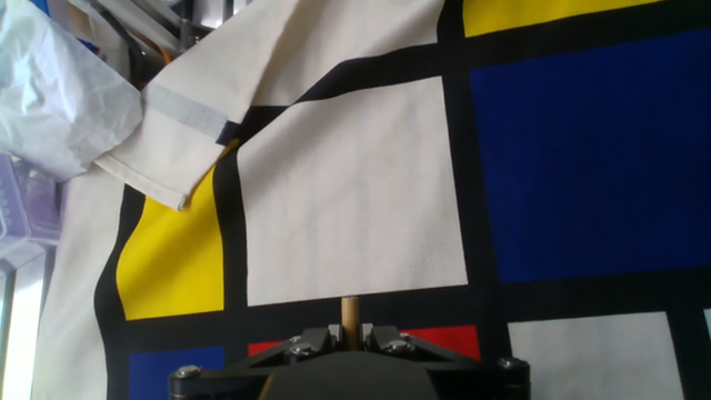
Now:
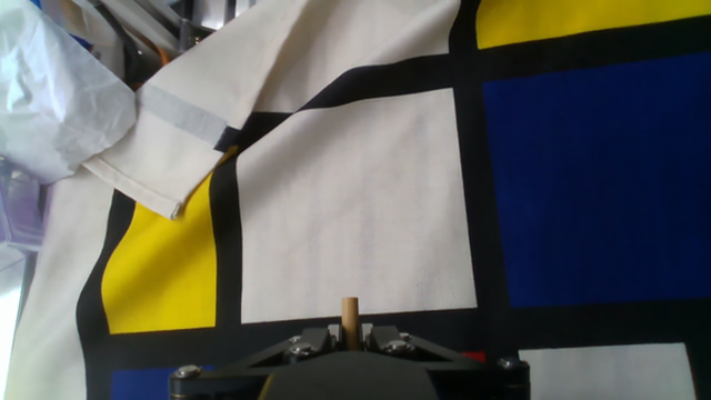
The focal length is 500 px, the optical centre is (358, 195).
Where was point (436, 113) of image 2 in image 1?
[425, 101]
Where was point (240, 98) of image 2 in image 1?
[239, 93]
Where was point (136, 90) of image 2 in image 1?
[141, 89]
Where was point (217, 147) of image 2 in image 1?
[218, 140]
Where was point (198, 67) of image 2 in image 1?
[198, 65]
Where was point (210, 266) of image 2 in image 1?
[217, 253]
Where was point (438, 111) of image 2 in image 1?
[428, 99]
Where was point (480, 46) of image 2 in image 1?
[467, 34]
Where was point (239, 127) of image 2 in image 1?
[239, 121]
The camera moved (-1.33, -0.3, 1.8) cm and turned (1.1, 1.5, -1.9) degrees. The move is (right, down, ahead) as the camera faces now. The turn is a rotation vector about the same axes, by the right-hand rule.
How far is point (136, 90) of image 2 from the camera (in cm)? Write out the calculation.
Match in image 1: (141, 89)
Lens distortion: small
Without the rotation = (141, 89) rotated by (-1.1, -1.5, 1.9) degrees = (130, 90)
Disparity in x = 130 - 136 = -6 px, too small to triangulate
Estimated depth: about 39.0 cm
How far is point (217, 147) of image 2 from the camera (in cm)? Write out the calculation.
Match in image 1: (218, 140)
Lens distortion: small
Without the rotation = (218, 140) rotated by (-1.1, -1.5, 1.9) degrees = (206, 144)
Disparity in x = 206 - 217 = -11 px
Pixels from centre = 206 - 358 = -152 px
Depth = (focal length * move right - pixels from centre * move ahead) / disparity = (500 * (-1.33) - (-152) * 1.8) / (-11) = (-665 - (-273.6)) / (-11) = -391.4 / (-11) = 35.6 cm
